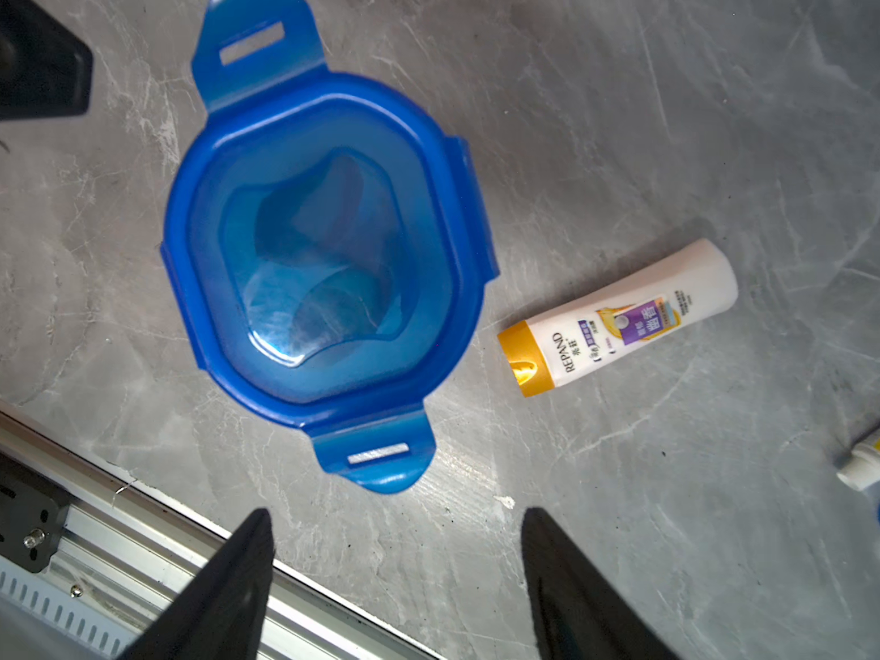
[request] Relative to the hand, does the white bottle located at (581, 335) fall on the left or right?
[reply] Right, judging by the image.
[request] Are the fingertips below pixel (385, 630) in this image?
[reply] No.
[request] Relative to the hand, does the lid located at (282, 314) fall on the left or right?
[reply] Left, judging by the image.
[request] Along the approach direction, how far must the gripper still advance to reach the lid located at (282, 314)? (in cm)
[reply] Looks like 2.8 cm.
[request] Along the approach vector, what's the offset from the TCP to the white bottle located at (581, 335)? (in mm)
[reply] The white bottle located at (581, 335): 120 mm.
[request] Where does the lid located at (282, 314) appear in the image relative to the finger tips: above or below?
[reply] In the image, the lid located at (282, 314) is above the finger tips.
